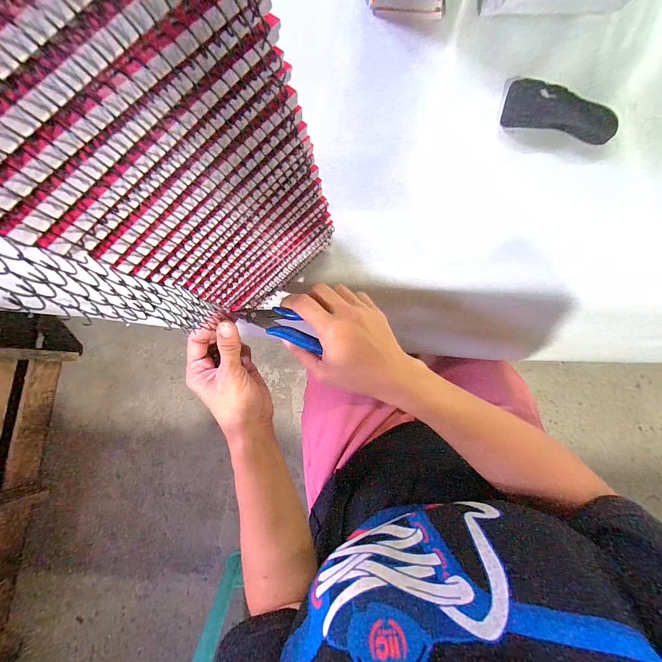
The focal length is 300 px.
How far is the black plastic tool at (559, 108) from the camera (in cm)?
34.7
